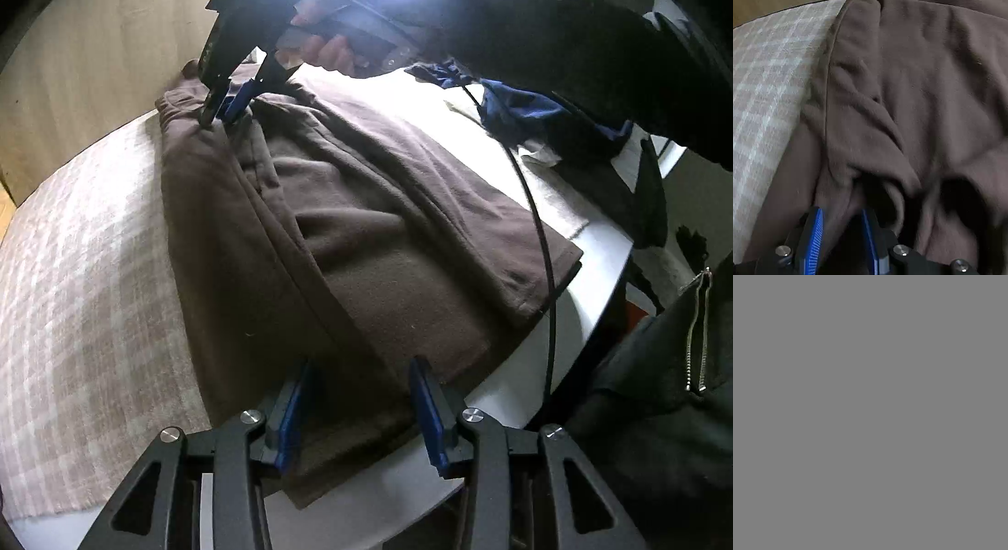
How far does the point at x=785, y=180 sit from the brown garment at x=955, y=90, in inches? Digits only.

5.3

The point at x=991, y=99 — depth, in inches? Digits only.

4.7

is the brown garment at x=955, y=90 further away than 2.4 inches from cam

Yes.

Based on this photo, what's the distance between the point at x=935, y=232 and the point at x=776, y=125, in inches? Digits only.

6.1

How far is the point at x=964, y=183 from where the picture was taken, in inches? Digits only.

4.1

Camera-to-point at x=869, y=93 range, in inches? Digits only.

5.2

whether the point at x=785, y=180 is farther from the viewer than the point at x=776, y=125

No.

